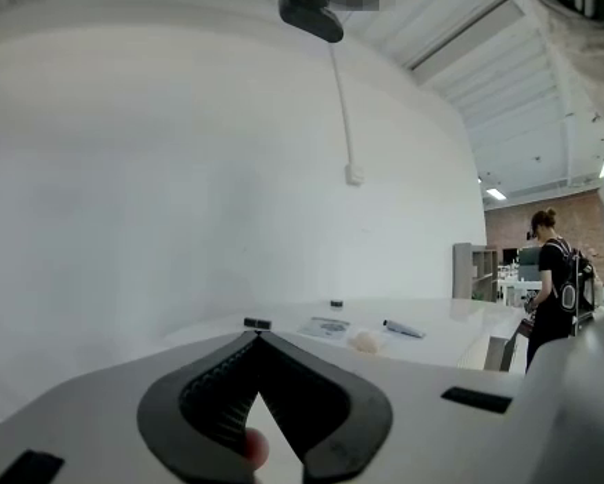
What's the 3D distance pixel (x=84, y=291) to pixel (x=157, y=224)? ~34.3 centimeters
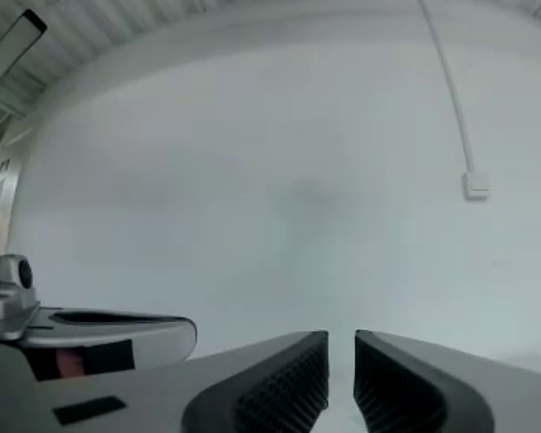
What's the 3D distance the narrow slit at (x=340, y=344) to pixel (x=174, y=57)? ~158.6 centimeters
